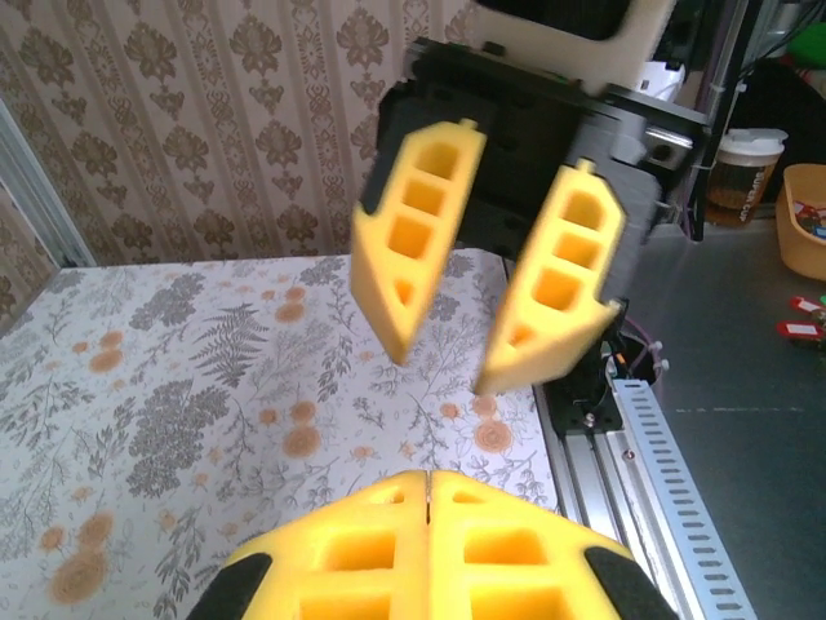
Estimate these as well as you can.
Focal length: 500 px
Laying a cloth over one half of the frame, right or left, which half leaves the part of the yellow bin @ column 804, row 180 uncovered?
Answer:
Left
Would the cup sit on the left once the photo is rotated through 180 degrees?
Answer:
Yes
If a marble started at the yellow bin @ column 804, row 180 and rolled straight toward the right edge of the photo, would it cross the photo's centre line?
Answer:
No
